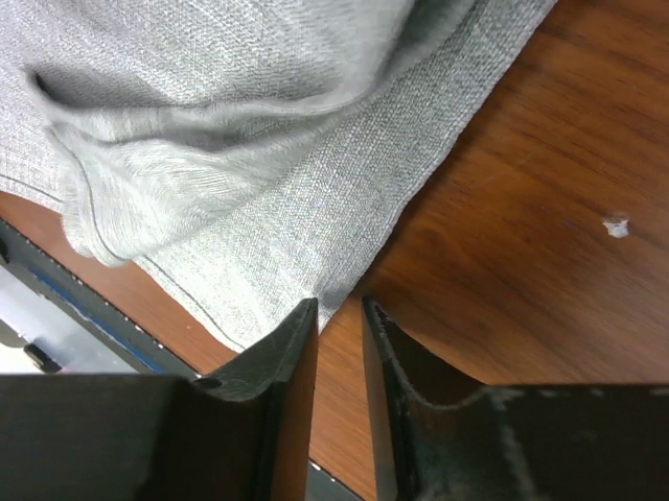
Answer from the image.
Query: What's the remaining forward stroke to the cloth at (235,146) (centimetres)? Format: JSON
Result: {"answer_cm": 2.7}
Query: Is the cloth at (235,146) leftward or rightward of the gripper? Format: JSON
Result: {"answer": "left"}
